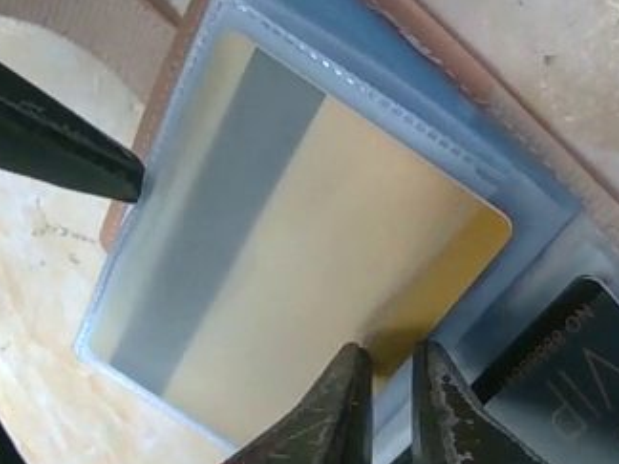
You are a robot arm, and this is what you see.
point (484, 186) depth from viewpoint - 0.125 m.
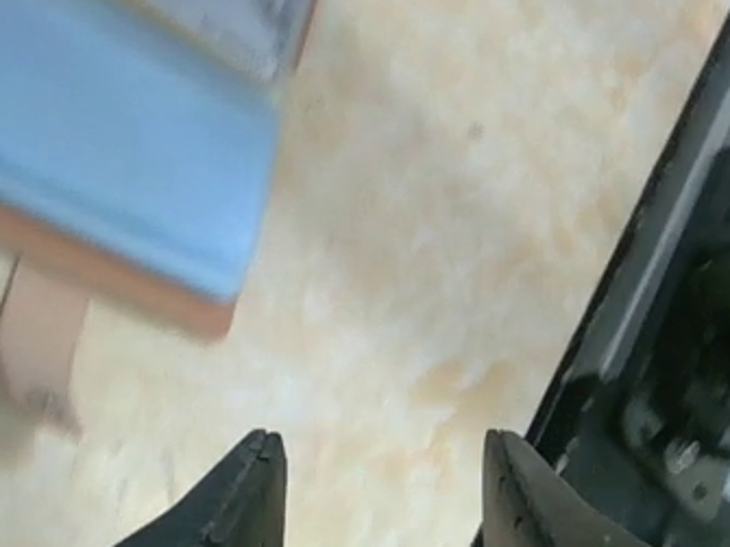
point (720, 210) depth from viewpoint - 0.465 m.
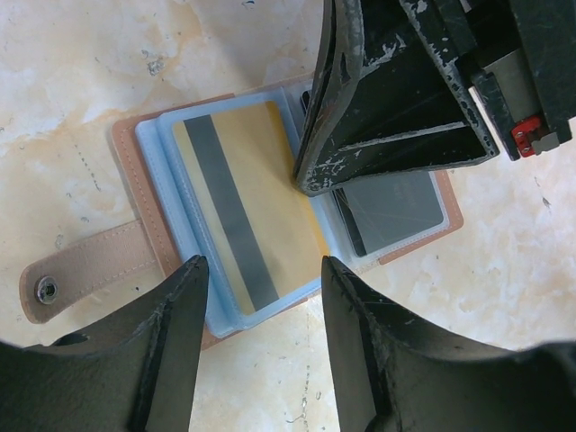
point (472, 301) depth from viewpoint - 0.228 m.
